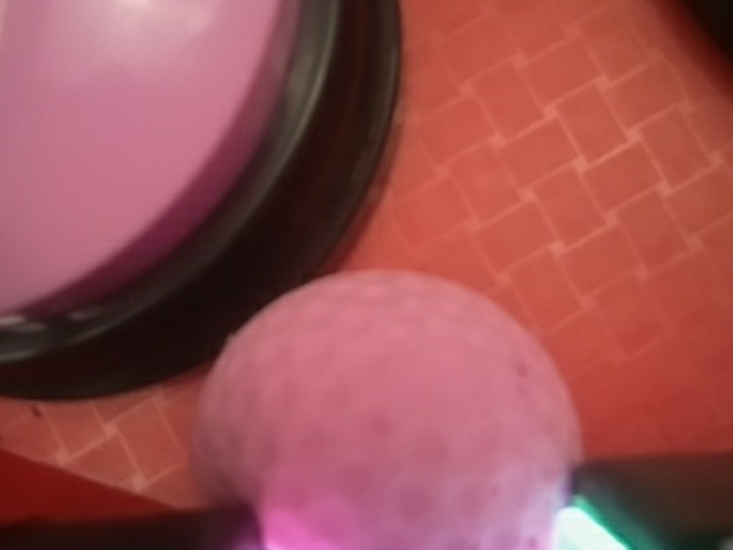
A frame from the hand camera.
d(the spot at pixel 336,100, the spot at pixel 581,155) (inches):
1.4
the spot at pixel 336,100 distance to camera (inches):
2.6
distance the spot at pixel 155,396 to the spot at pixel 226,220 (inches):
1.4
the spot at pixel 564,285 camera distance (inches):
3.2
